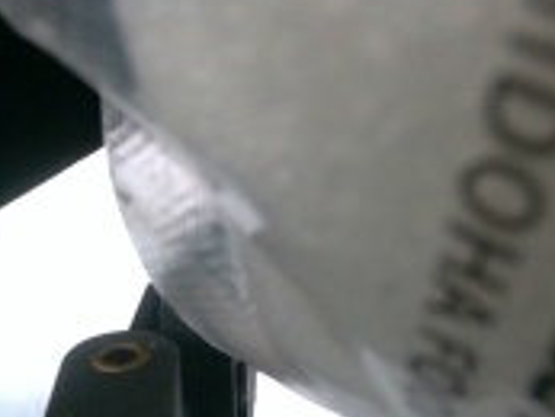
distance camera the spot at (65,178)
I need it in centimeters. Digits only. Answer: 37.2
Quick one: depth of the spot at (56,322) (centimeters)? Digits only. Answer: 29.7
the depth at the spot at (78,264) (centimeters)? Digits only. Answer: 31.8
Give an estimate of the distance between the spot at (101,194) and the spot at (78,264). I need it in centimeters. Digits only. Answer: 4.6
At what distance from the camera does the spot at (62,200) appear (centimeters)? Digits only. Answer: 35.7
